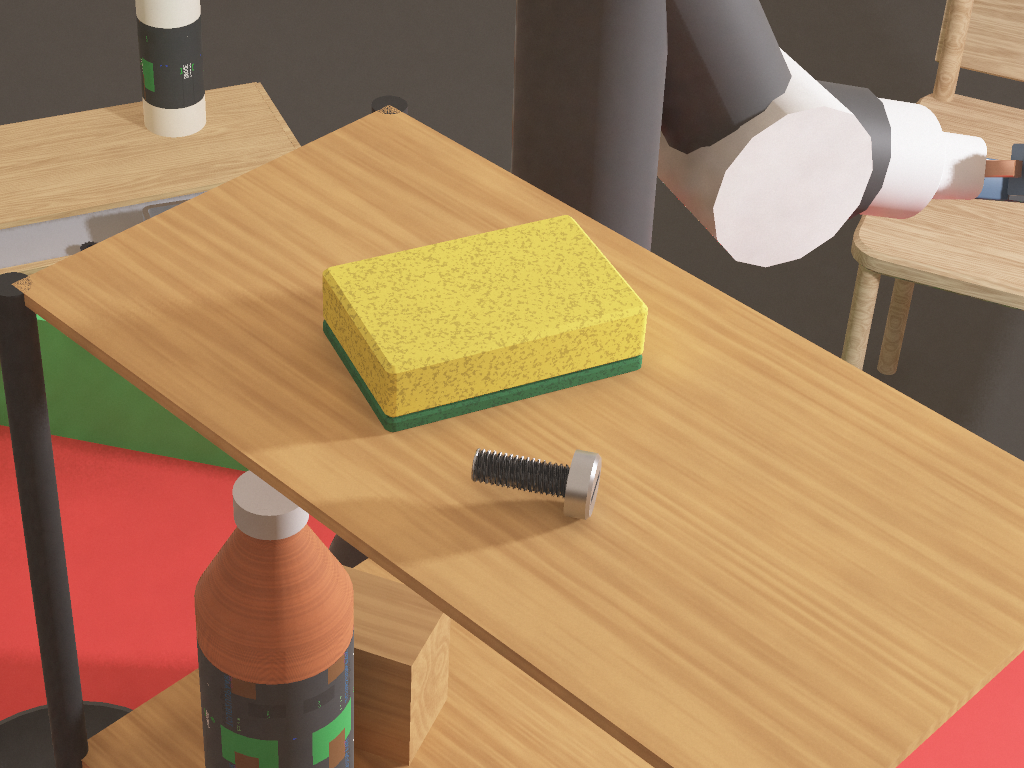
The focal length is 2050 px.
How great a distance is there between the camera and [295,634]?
2.693ft

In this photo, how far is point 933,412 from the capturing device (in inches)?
29.39

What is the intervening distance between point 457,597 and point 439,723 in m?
0.32

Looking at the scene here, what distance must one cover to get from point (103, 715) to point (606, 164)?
518mm

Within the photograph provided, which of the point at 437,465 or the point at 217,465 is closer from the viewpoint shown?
the point at 437,465

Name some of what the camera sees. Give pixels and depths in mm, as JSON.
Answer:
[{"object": "bolt", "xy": [544, 477], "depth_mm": 687}, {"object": "bottle", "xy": [275, 641], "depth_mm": 819}]

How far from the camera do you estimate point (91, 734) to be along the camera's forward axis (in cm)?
127.3

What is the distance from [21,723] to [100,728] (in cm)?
4.8

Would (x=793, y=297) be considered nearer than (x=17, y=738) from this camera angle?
No

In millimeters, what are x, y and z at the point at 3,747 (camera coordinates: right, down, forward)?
(-312, 223, 1255)

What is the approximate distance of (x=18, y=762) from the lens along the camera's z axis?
1.26 metres

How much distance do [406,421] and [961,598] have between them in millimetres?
199

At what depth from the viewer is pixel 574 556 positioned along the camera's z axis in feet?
2.22

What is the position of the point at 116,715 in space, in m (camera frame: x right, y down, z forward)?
(-0.245, 0.205, 1.267)

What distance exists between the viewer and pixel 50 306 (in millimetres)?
771

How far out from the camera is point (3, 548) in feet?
4.71

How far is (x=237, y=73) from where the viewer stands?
3573 mm

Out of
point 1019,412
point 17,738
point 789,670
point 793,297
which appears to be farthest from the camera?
point 793,297
